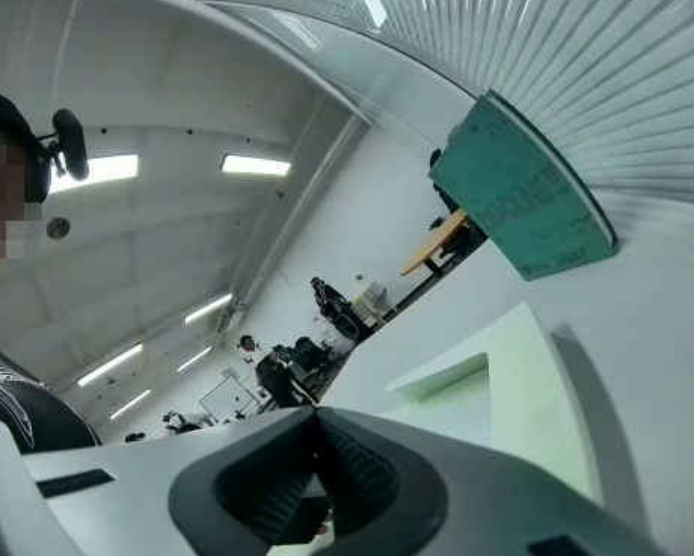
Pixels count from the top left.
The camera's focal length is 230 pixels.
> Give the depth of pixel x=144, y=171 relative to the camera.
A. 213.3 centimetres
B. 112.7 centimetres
A
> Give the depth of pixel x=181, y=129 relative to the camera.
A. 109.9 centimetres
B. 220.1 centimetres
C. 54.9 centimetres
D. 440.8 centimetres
B
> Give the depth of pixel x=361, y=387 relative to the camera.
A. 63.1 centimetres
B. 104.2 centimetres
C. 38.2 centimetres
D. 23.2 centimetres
A
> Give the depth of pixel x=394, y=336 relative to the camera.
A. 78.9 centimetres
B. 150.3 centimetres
A
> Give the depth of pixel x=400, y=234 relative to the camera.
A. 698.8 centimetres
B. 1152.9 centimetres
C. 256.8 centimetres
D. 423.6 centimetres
D
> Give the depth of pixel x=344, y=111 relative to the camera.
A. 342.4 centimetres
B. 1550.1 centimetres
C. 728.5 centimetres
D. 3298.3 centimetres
A
